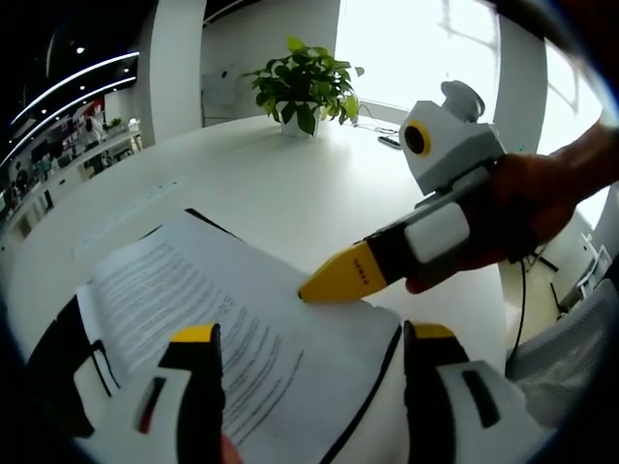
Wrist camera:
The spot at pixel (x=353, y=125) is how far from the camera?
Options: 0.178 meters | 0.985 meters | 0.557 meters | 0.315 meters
0.985 meters

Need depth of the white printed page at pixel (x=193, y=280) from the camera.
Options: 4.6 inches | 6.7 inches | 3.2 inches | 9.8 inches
6.7 inches

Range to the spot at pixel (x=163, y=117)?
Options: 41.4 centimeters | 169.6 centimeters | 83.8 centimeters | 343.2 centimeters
169.6 centimeters

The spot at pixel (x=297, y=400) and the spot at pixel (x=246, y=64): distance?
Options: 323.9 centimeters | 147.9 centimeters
323.9 centimeters

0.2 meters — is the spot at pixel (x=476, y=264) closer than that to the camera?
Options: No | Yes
Yes

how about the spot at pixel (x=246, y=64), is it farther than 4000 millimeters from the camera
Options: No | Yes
No

